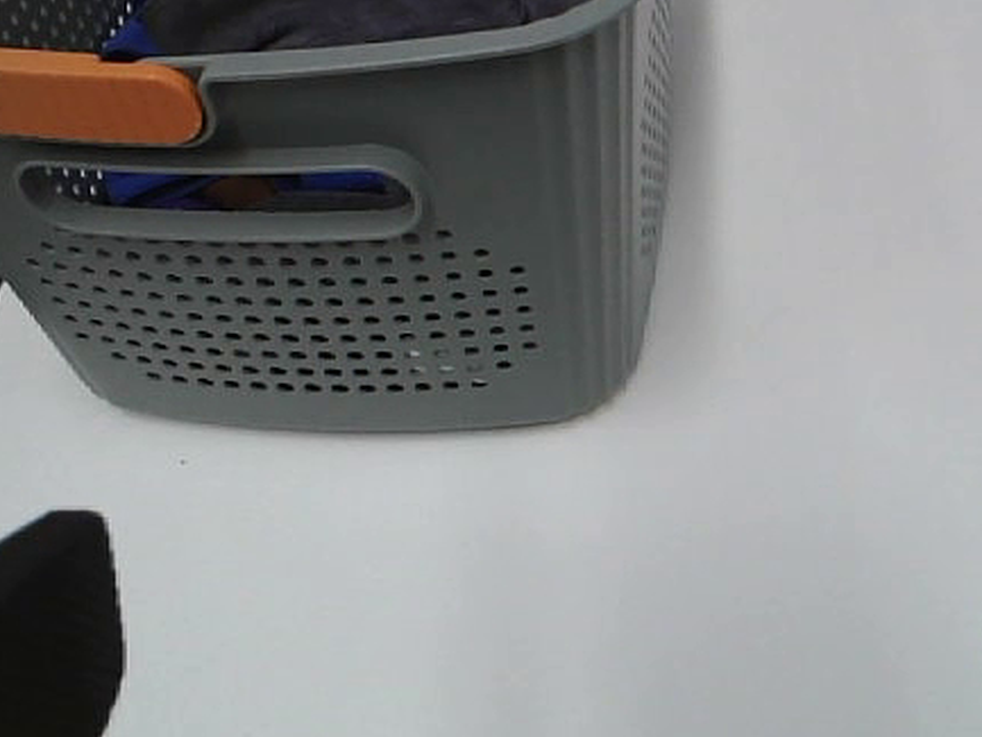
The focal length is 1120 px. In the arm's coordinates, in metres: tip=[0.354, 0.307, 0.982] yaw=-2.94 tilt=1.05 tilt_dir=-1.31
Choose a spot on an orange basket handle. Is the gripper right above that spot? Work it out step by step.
Orange basket handle: pixel (10, 80)
Where the gripper would land: below the picture
Gap right in the picture ≈ -0.149 m
Gap up in the picture ≈ 0.177 m
Picture right, in the arm's axes = (cos(yaw), sin(yaw)) = (cos(-2.94), sin(-2.94)) = (-0.980, -0.200)
Picture up, in the arm's axes = (-sin(yaw), cos(yaw)) = (0.200, -0.980)
Move = gap right × picture right + gap up × picture up = -0.149 × (-0.980, -0.200) + 0.177 × (0.200, -0.980) = (0.181, -0.144) m
Goal = tip + move = (0.354, 0.307) + (0.181, -0.144) = (0.535, 0.163) m
Distance to move = √(0.181² + (-0.144)²) = 0.231 m
Lined up (within 0.02 m)? 0.231 ≥ 0.02, so no
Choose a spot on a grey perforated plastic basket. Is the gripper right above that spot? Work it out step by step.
Grey perforated plastic basket: pixel (350, 309)
Where the gripper would land: below the picture
Gap right in the picture ≈ -0.082 m
Gap up in the picture ≈ 0.179 m
Picture right, in the arm's axes = (cos(yaw), sin(yaw)) = (cos(-2.94), sin(-2.94)) = (-0.980, -0.200)
Picture up, in the arm's axes = (-sin(yaw), cos(yaw)) = (0.200, -0.980)
Move = gap right × picture right + gap up × picture up = -0.082 × (-0.980, -0.200) + 0.179 × (0.200, -0.980) = (0.116, -0.159) m
Goal = tip + move = (0.354, 0.307) + (0.116, -0.159) = (0.470, 0.148) m
Distance to move = √(0.116² + (-0.159)²) = 0.197 m
Lined up (within 0.02 m)? 0.197 ≥ 0.02, so no
